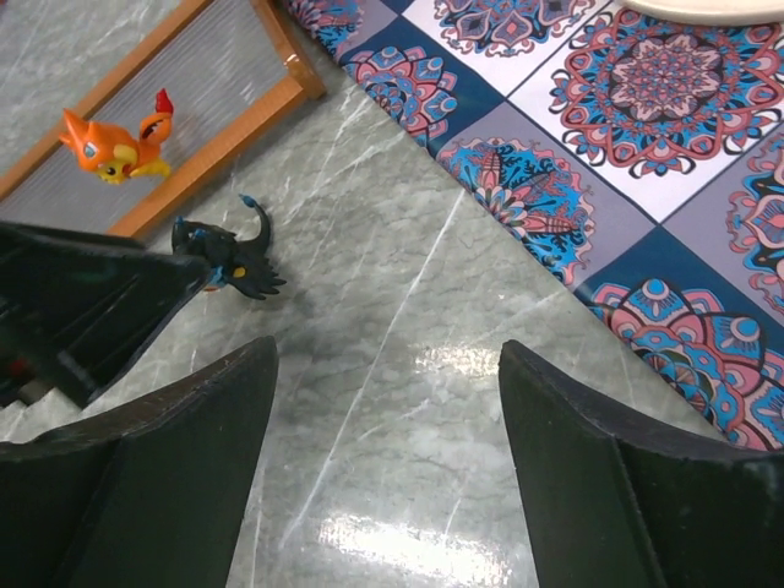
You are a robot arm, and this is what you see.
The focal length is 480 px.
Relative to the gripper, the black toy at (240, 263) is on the left.
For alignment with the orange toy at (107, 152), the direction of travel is left.
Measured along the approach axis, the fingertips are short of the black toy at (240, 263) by 118 mm.
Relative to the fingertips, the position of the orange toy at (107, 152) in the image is higher.
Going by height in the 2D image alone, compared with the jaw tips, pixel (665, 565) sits lower.
